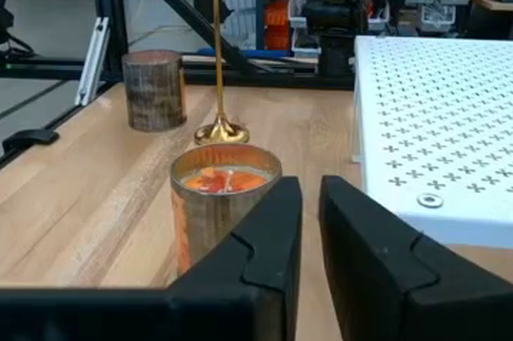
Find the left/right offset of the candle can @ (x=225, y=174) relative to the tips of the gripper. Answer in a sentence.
The left/right gap between the gripper fingers and the candle can @ (x=225, y=174) measures 3.5 cm to the left.
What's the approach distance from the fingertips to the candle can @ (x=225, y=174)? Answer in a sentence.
The forward distance from the fingertips along the tool axis to the candle can @ (x=225, y=174) is 17.7 cm.
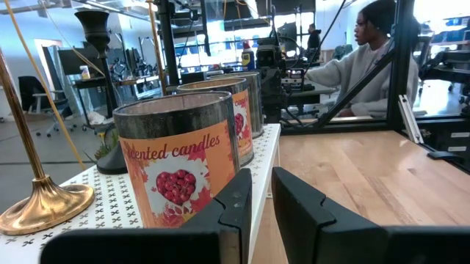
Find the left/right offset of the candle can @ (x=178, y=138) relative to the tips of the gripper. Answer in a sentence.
The left/right gap between the gripper fingers and the candle can @ (x=178, y=138) measures 4.0 cm to the left.
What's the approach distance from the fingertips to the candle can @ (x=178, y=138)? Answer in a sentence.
The forward distance from the fingertips along the tool axis to the candle can @ (x=178, y=138) is 1.6 cm.
